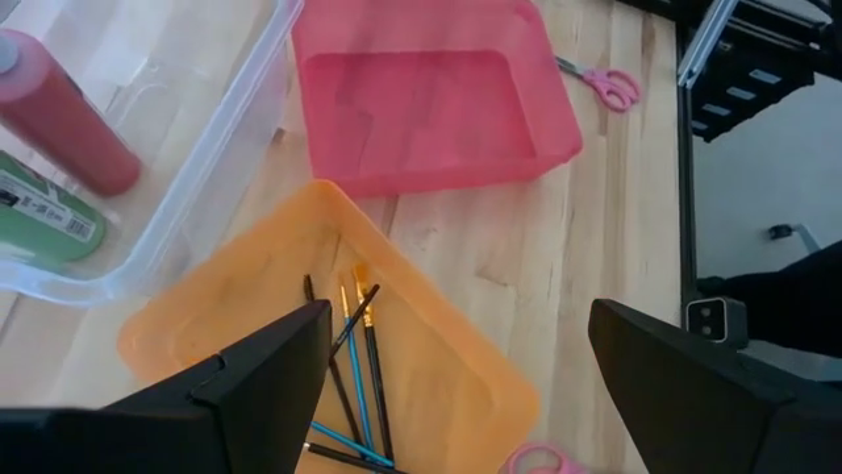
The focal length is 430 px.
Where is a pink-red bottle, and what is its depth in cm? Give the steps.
Location: (48, 113)
Edge pixels: (26, 142), (82, 94)
Apparent span = sqrt((82 - 26)^2 + (142 - 94)^2) = 74 px
Physical span ≈ 4.6 cm
Depth = focal length * physical span / apparent span = 430 * 4.6 / 74 = 26.7 cm
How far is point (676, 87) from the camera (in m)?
0.55
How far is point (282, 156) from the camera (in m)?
0.40
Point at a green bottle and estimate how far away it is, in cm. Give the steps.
Location: (50, 224)
Edge pixels: (18, 248), (57, 185)
Apparent span = sqrt((57 - 18)^2 + (248 - 185)^2) = 74 px
Physical span ≈ 4.7 cm
Depth = focal length * physical span / apparent span = 430 * 4.7 / 74 = 27.3 cm
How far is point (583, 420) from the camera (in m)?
0.39
